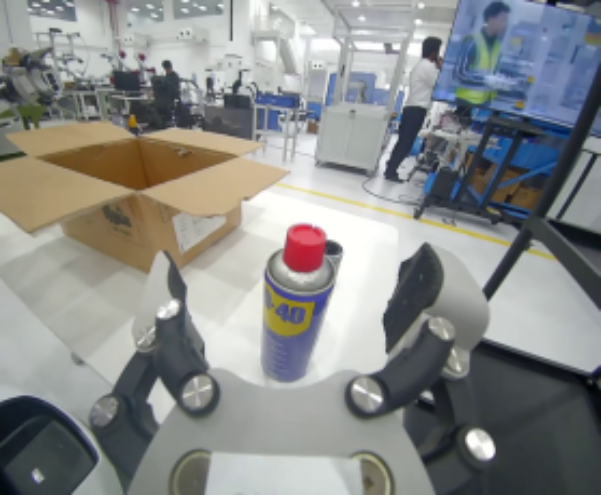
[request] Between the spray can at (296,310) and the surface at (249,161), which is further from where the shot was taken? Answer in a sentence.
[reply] The surface at (249,161) is the farther one.
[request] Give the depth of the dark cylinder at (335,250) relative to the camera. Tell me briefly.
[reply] Approximately 39.5 centimetres.
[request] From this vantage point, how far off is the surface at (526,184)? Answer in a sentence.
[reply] I'd say 230.8 centimetres.
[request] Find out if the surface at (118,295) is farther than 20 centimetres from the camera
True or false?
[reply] true
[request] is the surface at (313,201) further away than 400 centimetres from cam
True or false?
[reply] false
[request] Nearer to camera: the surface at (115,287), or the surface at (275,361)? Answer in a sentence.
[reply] That would be the surface at (275,361).
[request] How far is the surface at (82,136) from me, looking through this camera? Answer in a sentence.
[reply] The surface at (82,136) sits about 47.8 centimetres away.
